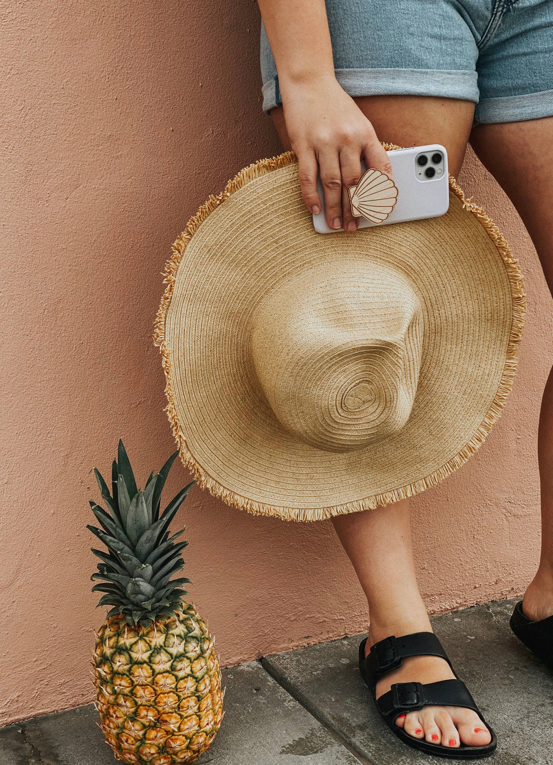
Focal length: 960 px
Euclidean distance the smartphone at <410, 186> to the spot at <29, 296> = 18 inches
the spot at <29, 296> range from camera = 43 inches
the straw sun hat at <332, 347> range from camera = 38 inches
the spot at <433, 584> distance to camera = 53 inches
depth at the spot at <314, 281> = 39 inches
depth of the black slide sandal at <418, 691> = 41 inches
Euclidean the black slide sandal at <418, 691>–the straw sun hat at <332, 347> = 15 inches
